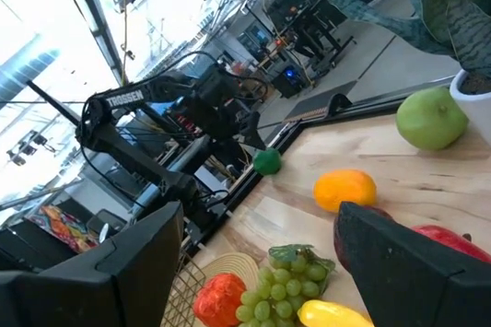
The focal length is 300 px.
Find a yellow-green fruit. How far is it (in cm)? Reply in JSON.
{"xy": [432, 121], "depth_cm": 33.6}
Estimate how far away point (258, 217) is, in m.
0.630
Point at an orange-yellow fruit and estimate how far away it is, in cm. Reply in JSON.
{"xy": [346, 184], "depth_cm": 37.4}
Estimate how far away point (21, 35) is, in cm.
321.9
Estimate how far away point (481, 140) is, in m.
0.322
